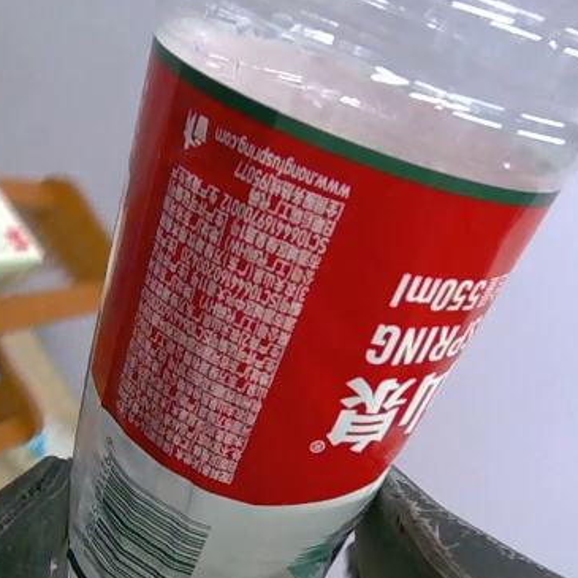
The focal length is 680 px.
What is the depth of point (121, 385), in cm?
10.0
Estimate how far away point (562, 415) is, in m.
0.72
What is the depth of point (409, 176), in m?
0.07
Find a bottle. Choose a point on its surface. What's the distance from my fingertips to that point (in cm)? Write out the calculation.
Where the fingertips would meet: at (219, 466), depth ≈ 14.8 cm
Bottle: at (371, 98), depth ≈ 7.6 cm
Ahead = object depth - fingertip depth = 7.6 - 14.8 = -7.2 cm
Right of the fingertips ≈ 2.0 cm
Down from the fingertips ≈ -5.2 cm
Distance = sqrt(ahead^2 + right^2 + down^2) = sqrt((-7.2)^2 + 2.0^2 + (-5.2)^2) = 9.1 cm
